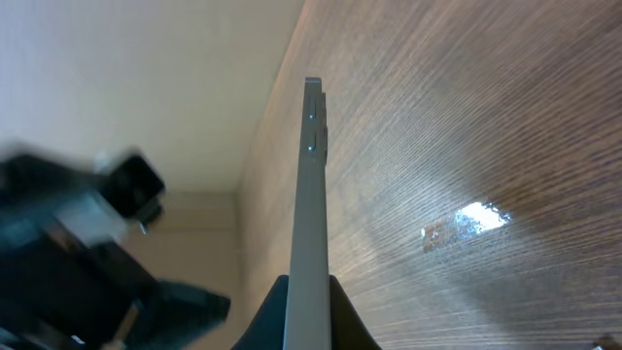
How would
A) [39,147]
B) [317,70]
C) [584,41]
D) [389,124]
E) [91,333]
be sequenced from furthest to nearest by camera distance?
[39,147] > [317,70] > [389,124] > [91,333] > [584,41]

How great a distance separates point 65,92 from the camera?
52.7 centimetres

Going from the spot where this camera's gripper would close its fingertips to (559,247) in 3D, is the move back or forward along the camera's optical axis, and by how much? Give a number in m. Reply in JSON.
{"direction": "forward", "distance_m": 0.055}

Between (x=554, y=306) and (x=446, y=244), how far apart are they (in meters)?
0.069

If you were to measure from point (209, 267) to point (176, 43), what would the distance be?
22.67 inches

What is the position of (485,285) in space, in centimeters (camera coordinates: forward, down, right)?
(18.6, 6.6, 10.5)

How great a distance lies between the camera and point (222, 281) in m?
0.825

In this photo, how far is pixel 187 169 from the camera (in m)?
0.805

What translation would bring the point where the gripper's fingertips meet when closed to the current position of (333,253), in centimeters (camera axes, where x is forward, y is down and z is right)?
(26.9, 5.6, 3.0)

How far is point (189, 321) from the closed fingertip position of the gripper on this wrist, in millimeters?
127

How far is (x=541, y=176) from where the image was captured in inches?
6.19

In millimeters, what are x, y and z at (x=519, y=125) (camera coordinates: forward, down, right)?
(168, -26, 114)

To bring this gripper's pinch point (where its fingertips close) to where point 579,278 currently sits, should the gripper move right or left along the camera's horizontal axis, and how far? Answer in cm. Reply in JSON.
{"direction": "right", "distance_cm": 12.4}

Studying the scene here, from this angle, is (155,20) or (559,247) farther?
(155,20)

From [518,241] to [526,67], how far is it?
0.093 m

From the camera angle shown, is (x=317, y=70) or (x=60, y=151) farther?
(x=60, y=151)

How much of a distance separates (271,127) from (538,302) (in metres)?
0.518

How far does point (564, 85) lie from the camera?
5.86 inches

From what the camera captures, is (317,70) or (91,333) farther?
(317,70)

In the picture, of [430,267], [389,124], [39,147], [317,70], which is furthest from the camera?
[39,147]

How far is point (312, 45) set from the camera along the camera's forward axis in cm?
43.0

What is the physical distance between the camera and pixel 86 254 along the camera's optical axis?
0.627 feet

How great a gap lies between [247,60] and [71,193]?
0.457 meters

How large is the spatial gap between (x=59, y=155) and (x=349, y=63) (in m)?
0.670

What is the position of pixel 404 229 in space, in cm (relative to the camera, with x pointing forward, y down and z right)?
(25.2, 4.4, 7.8)

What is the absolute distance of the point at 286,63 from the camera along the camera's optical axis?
53.7 cm

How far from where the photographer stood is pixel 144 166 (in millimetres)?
239
